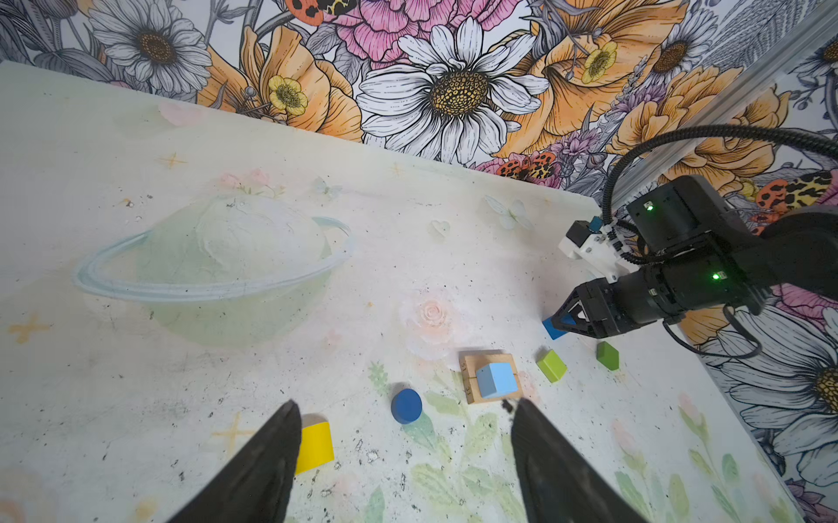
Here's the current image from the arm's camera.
Quick check: width of the light blue cube?
4.3 centimetres

